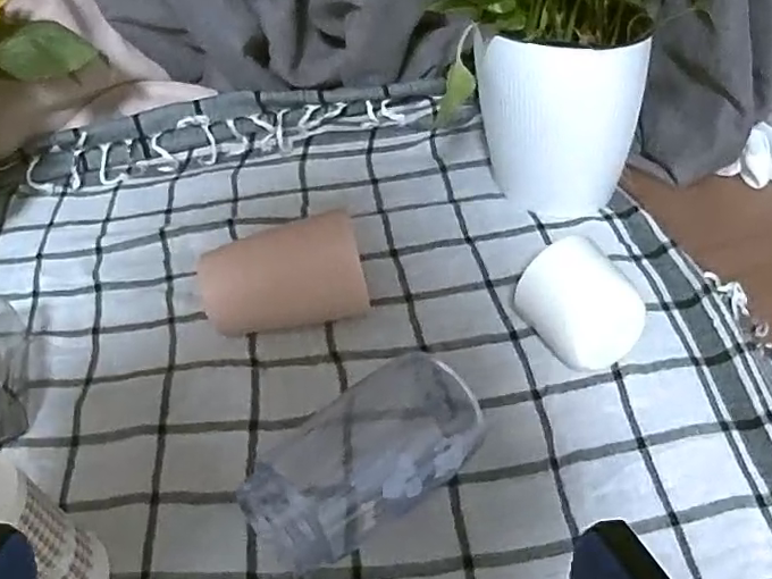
<question>If the tan cup at (284, 271) is towed to the left on screen, is it being pulled toward the small white cup at (579, 300)?</question>
<answer>No</answer>
<question>If the two objects switched spots, which would shift left in the camera's view, the small white cup at (579, 300) or the tan cup at (284, 271)?</question>
<answer>The small white cup</answer>
